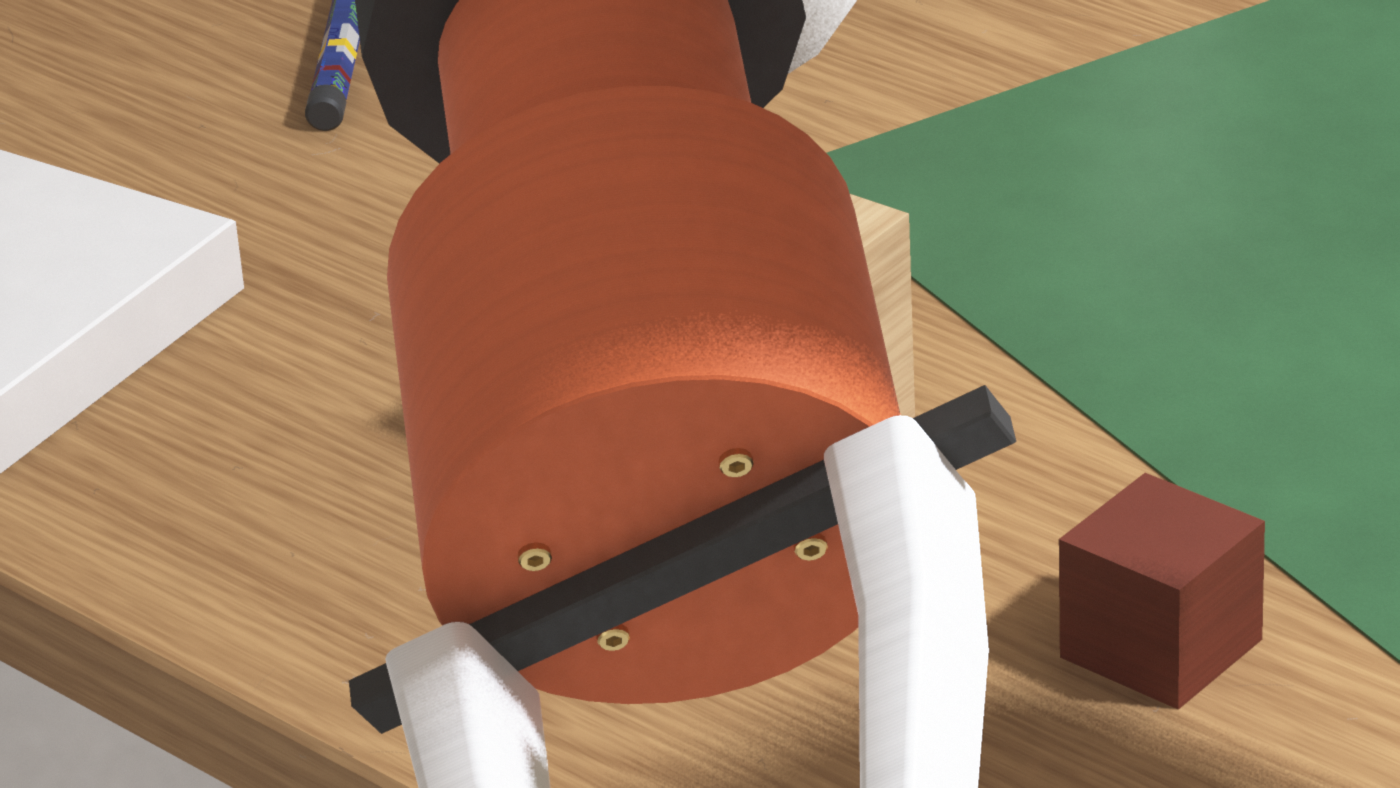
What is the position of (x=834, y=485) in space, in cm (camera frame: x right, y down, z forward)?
(1.9, 1.3, 62.7)

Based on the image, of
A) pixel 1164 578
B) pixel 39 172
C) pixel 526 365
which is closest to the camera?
pixel 526 365

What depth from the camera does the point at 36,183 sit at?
3.826 feet

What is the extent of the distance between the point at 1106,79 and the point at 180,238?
0.27 meters

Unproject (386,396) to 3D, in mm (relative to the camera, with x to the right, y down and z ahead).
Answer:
(-79, 1, 1111)

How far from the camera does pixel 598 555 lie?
2.136 feet

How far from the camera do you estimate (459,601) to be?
0.66 metres

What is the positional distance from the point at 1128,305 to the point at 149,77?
0.30 meters

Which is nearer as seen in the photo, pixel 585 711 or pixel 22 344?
pixel 585 711

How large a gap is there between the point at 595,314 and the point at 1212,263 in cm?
52.8

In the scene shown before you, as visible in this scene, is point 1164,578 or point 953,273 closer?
point 1164,578

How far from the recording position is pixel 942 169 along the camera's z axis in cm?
118.9

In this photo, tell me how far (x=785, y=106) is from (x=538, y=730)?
585mm

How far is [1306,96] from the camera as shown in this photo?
3.978 feet

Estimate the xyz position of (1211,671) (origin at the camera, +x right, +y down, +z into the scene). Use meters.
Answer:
(0.115, 0.062, 0.991)

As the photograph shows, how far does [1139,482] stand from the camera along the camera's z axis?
1.00m

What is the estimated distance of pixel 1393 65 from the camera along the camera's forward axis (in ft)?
4.02

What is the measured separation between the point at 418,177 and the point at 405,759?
0.26 metres

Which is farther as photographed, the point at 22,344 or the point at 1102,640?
the point at 22,344

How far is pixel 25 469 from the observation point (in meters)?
1.09

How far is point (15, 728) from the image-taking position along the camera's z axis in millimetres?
2171

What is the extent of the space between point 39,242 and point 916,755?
58.7 cm

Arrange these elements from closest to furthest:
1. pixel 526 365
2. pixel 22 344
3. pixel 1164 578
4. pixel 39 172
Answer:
pixel 526 365 < pixel 1164 578 < pixel 22 344 < pixel 39 172
